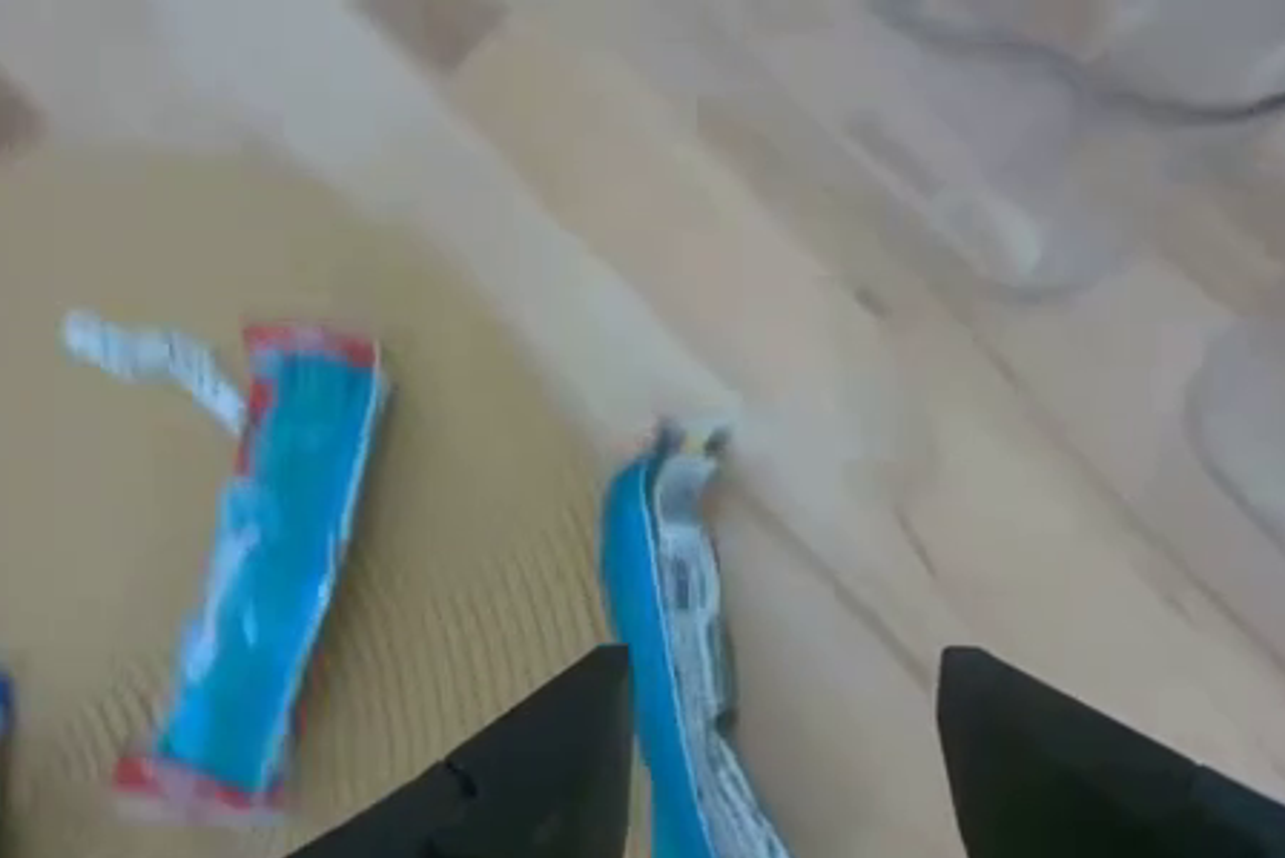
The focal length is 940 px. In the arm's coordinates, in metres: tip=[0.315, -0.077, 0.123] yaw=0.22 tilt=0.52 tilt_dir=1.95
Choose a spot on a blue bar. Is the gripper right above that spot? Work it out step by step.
Blue bar: at (692, 687)
Going straight down, the gripper lands at: (791, 672)
Gap right in the picture ~ -0.024 m
Gap up in the picture ~ -0.004 m
Picture right, in the arm's axes = (cos(yaw), sin(yaw)) = (cos(0.22), sin(0.22)) = (0.976, 0.218)
Picture up, in the arm's axes = (-sin(yaw), cos(yaw)) = (-0.218, 0.976)
Move = gap right * picture right + gap up * picture up = -0.024 * (0.976, 0.218) + (-0.004) * (-0.218, 0.976) = (-0.023, -0.009) m
Target = tip + move = (0.315, -0.077) + (-0.023, -0.009) = (0.292, -0.086) m
Distance to move = sqrt((-0.023)**2 + (-0.009)**2) = 0.025 m
Lined up (within 0.02 m)? 0.025 >= 0.02, so no
